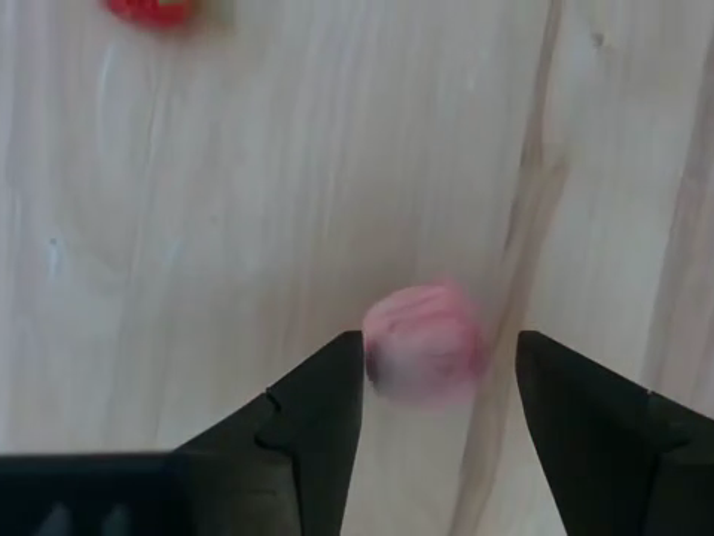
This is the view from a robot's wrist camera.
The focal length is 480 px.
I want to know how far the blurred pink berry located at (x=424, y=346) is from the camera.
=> 0.111 m
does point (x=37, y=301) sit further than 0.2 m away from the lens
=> No
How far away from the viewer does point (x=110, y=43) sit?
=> 0.122 m
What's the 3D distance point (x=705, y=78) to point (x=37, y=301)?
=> 0.186 m
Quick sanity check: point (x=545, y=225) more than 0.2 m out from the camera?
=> No
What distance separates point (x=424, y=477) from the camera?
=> 0.132 m
